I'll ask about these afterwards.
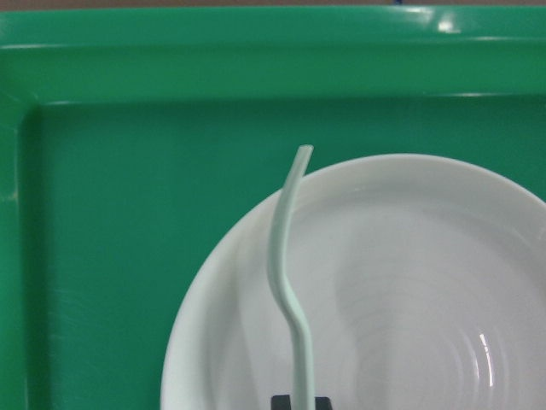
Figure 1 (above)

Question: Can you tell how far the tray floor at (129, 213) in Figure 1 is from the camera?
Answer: 16.8 cm

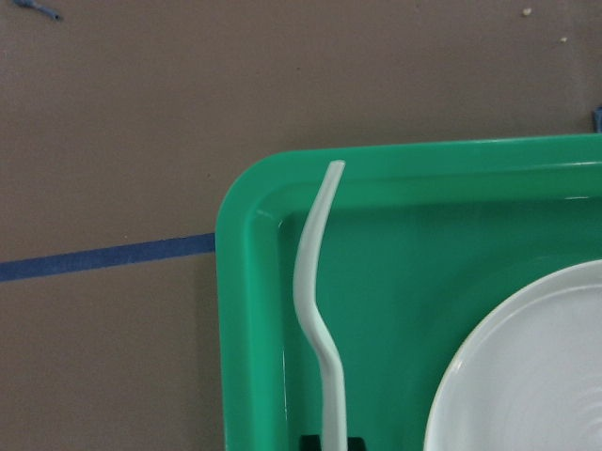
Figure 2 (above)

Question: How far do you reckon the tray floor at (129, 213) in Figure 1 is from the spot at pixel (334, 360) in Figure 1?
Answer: 10.7 cm

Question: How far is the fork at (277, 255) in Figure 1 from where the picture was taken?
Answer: 16.7 cm

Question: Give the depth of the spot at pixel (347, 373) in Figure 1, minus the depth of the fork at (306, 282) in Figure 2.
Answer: -4.5 cm

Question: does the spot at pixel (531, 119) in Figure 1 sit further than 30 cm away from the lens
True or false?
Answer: false

